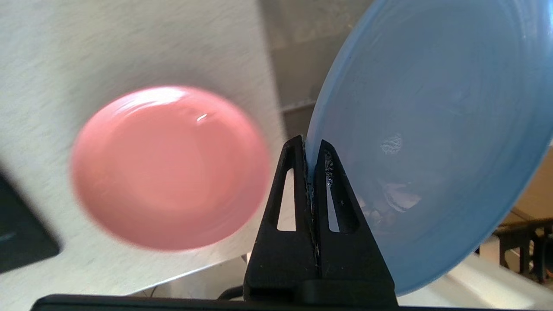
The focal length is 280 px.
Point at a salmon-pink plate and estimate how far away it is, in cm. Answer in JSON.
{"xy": [168, 166], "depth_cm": 31.4}
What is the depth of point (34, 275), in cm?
32.4
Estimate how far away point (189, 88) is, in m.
0.280
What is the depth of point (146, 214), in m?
0.313
